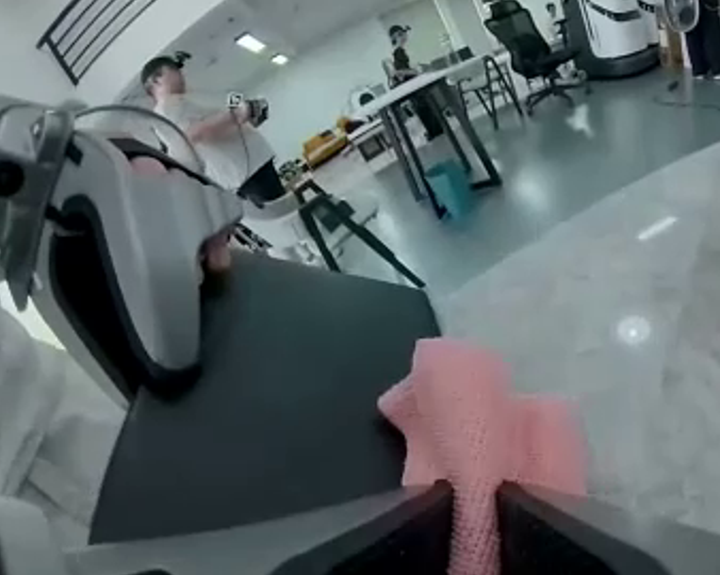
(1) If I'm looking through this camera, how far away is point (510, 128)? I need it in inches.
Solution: It's about 98.4 in away.
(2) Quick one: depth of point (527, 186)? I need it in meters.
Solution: Somewhere near 1.687 m.
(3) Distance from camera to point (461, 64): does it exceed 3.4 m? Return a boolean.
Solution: false
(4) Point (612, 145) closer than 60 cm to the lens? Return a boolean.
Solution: false
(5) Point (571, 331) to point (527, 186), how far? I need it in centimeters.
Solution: Just about 186.5 cm.
